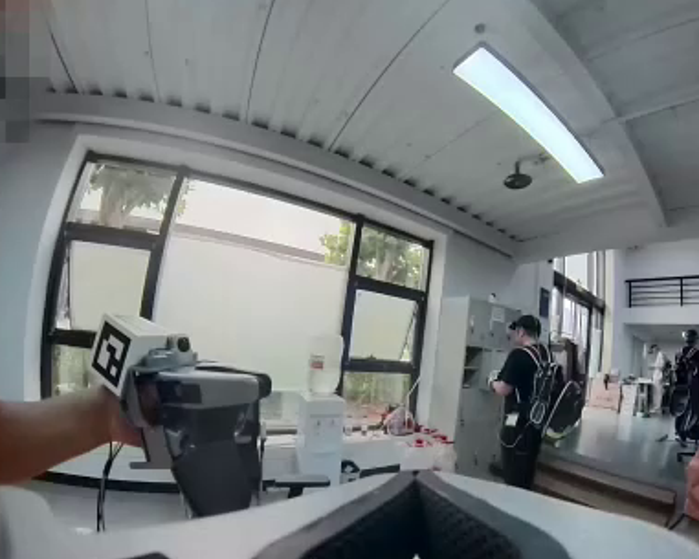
depth of point (617, 272)
Answer in m. Leave out the unit. Answer: 5.0
How much distance separates the camera from point (332, 105), in m? Leave out the unit. Answer: 2.0
Please tell me whether point (386, 242) or point (299, 131) is farther from the camera. Answer: point (386, 242)
